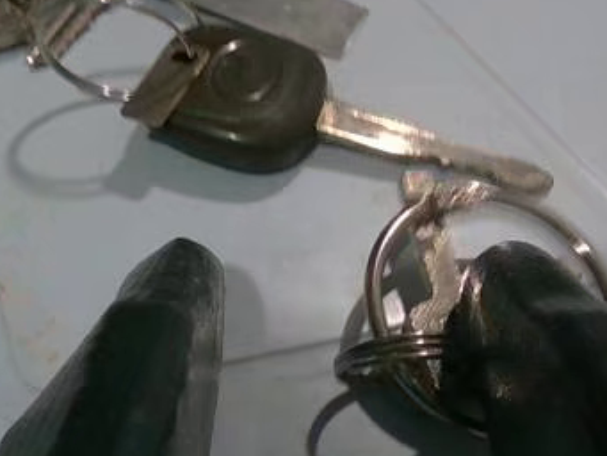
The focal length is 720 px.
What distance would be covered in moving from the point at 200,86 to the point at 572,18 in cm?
9.0

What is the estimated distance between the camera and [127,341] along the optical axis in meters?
0.072

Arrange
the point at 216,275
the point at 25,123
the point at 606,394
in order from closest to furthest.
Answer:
1. the point at 606,394
2. the point at 216,275
3. the point at 25,123

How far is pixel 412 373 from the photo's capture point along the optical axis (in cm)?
10.6

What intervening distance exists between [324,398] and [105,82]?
0.252 feet

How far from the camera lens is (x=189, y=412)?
0.072 m

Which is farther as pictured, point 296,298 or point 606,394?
point 296,298

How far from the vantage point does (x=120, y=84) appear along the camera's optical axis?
14.3cm

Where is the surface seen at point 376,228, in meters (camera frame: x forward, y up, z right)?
(0.124, 0.000, 0.012)

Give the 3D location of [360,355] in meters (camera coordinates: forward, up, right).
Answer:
(0.111, -0.019, 0.009)

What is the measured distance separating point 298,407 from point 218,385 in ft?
0.045

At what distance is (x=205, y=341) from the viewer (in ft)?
0.275

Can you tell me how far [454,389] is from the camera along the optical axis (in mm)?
102

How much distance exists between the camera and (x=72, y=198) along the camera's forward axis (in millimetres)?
124

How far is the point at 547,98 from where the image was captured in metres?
0.149

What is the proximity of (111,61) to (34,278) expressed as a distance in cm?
5.3

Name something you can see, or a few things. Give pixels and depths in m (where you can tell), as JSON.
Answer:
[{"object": "black-headed key", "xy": [250, 104], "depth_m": 0.128}, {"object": "small key ring", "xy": [444, 287]}]

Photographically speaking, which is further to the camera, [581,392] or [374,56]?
[374,56]
